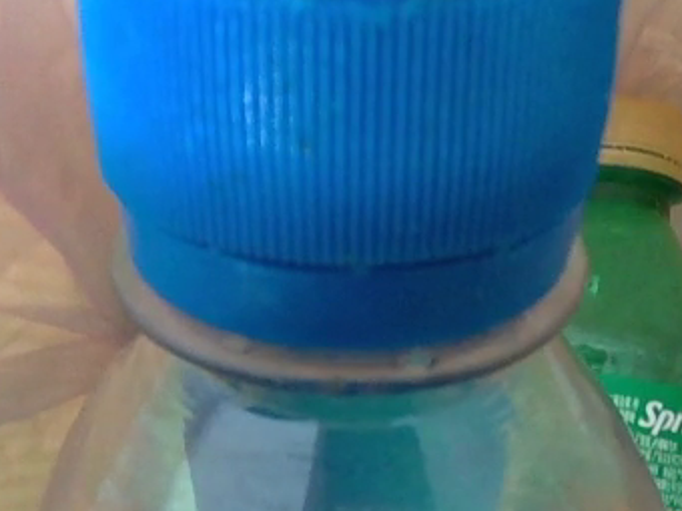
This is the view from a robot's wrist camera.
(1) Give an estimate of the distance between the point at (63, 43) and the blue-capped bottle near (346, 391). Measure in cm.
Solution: approx 10.2 centimetres
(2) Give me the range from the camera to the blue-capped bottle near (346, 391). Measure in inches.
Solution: 2.4 inches from the camera.
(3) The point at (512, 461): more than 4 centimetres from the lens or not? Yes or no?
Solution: Yes.
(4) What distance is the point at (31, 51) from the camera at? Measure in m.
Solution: The camera is 0.133 metres from the point at (31, 51).
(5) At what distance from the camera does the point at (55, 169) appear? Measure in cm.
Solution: 15.3 centimetres.
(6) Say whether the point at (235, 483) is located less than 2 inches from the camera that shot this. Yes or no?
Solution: No.
